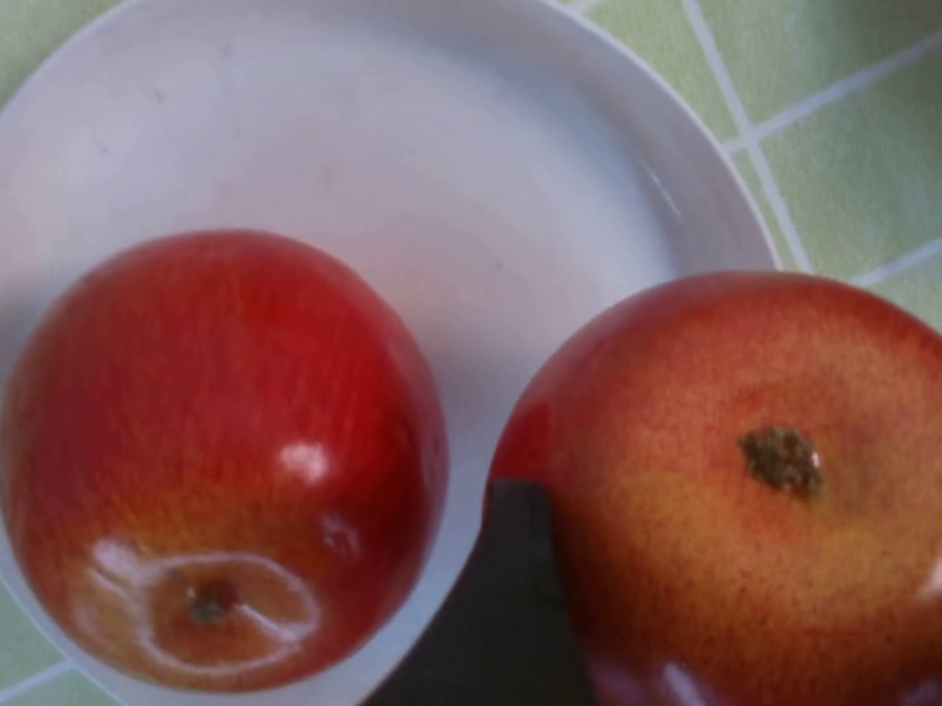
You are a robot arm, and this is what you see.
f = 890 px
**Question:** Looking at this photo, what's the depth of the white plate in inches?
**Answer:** Approx. 7.6 in.

